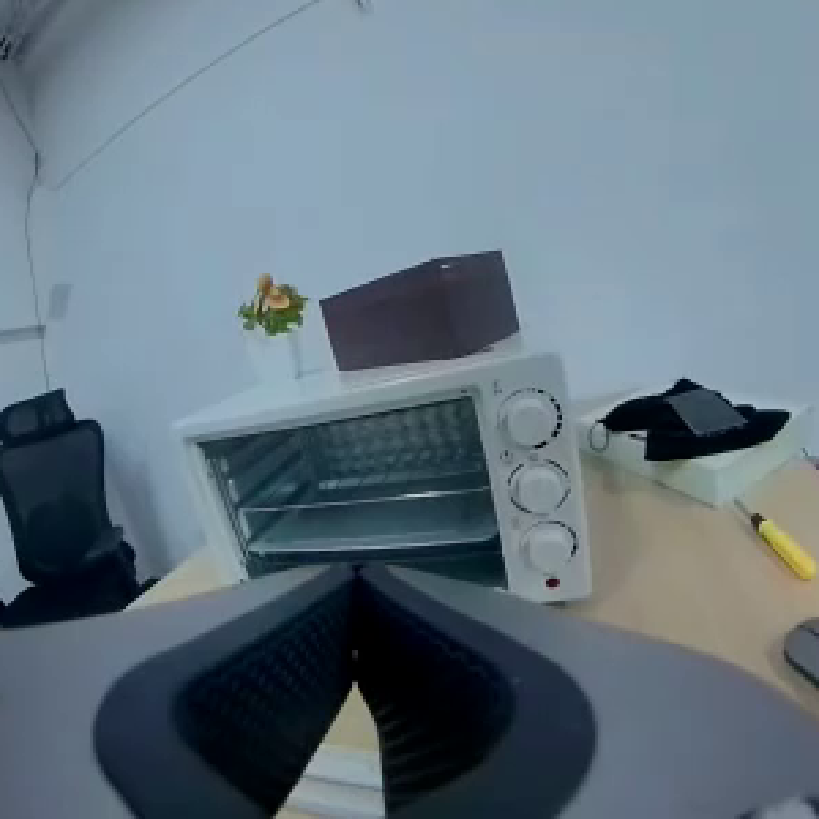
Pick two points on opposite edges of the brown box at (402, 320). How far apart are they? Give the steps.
Real size ≈ 22.0 cm
Opposite edges: (332, 340), (511, 291)
Size in the image = √((511 - 332)² + (340 - 291)²) = 186 px
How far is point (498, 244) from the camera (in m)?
1.04
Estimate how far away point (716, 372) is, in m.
0.90
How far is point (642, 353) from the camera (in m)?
0.97
